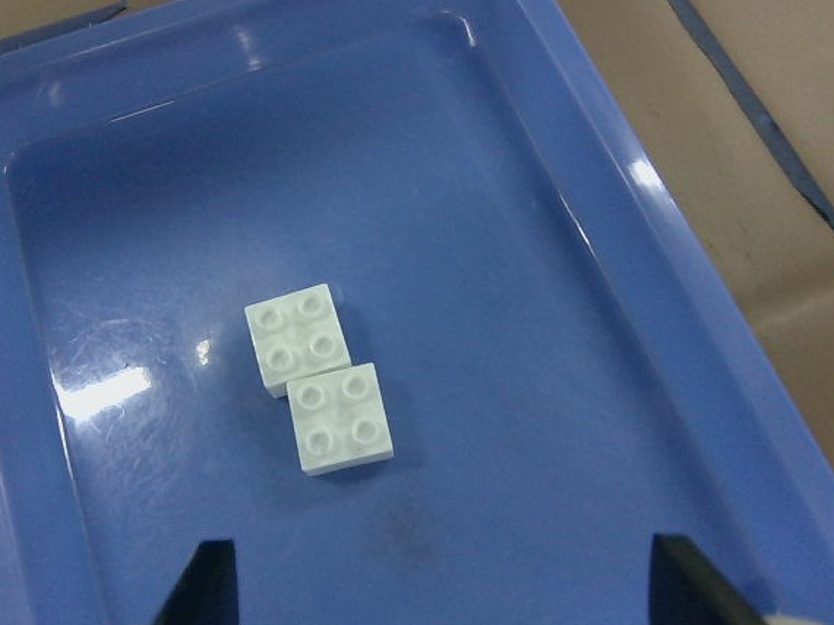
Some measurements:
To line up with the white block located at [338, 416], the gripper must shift left.
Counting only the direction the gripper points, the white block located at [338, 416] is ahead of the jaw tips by 9.7cm.
